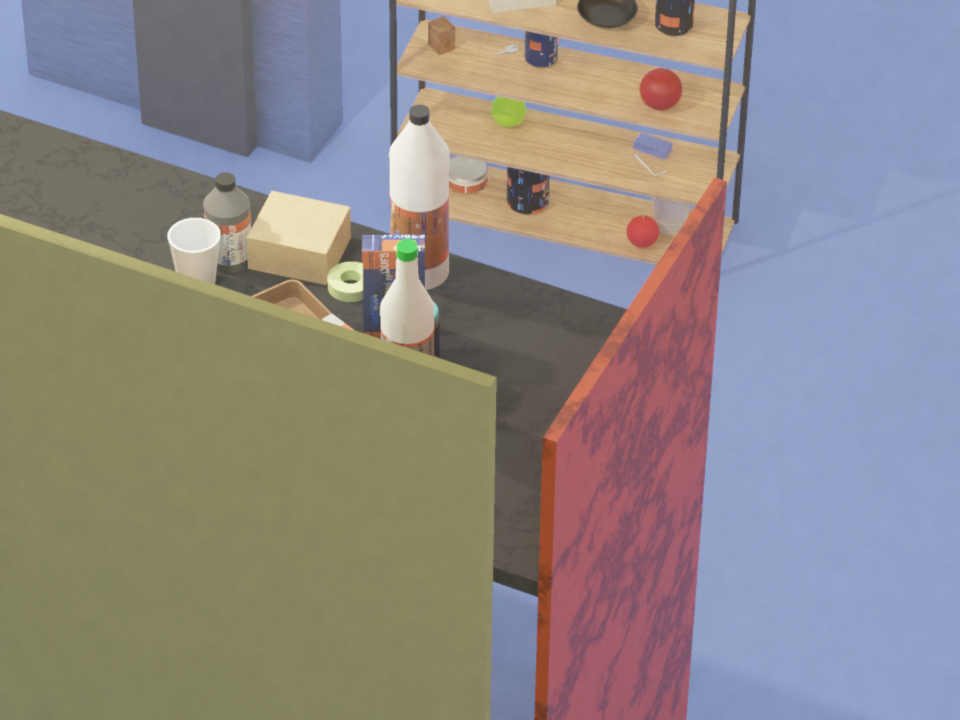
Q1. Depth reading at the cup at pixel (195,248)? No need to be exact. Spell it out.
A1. Five hundred twenty-five centimetres

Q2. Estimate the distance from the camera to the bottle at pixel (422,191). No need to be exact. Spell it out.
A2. Five hundred twelve centimetres

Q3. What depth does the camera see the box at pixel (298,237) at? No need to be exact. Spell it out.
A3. Five hundred twenty-four centimetres

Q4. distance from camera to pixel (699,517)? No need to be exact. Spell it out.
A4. Five hundred forty-four centimetres

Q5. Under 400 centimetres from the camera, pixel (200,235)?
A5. Nope

